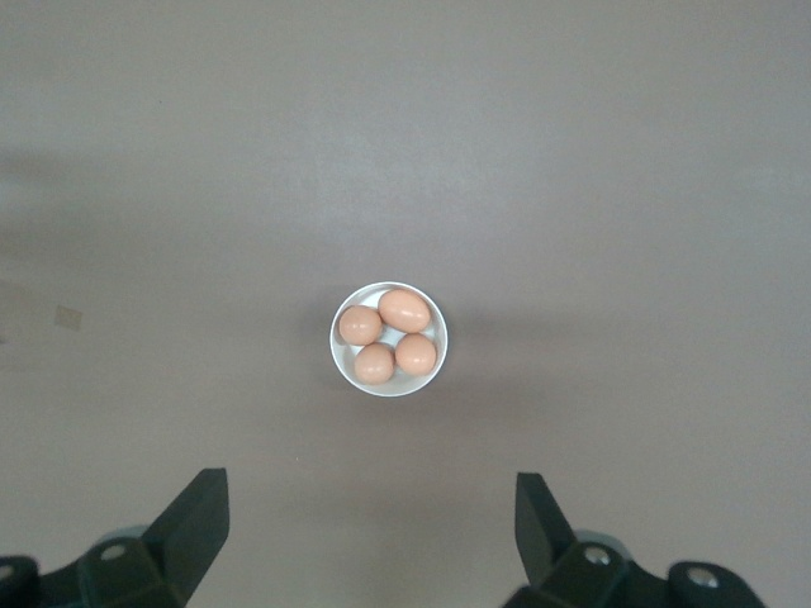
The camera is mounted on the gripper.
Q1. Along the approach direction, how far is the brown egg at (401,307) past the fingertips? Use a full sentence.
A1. Moving straight along its axis, the tool tip reaches the level of the brown egg at (401,307) after 33.9 centimeters.

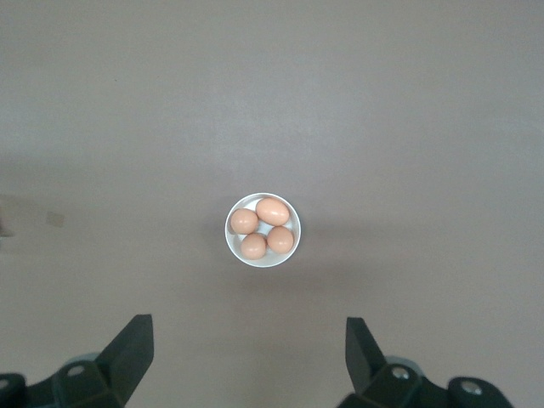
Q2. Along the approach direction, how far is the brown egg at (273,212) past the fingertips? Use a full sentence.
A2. Moving straight along its axis, the tool tip reaches the level of the brown egg at (273,212) after 35.8 centimeters.

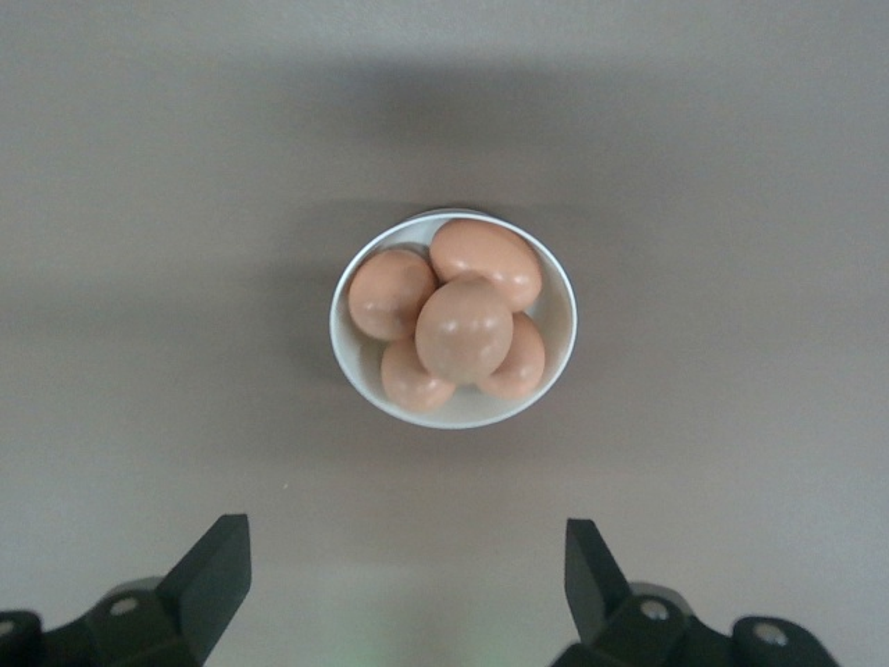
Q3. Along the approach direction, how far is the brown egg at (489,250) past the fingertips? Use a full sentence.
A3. Moving straight along its axis, the tool tip reaches the level of the brown egg at (489,250) after 9.5 centimeters.

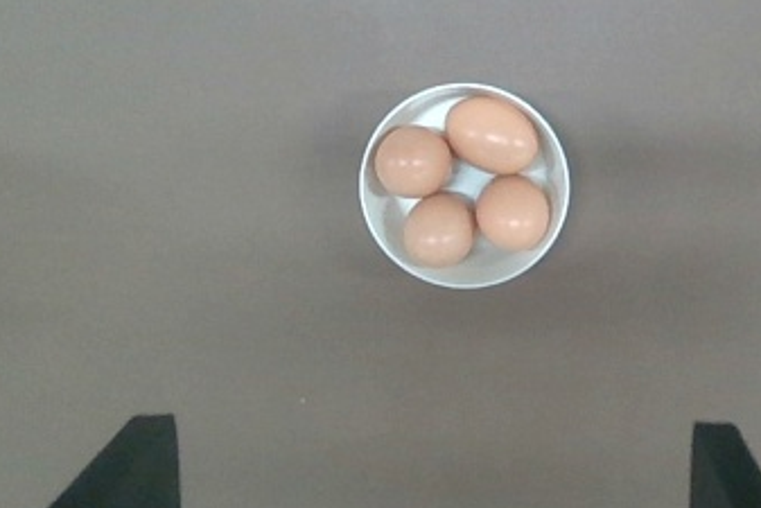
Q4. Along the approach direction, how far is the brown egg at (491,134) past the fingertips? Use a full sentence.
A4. Moving straight along its axis, the tool tip reaches the level of the brown egg at (491,134) after 33.6 centimeters.

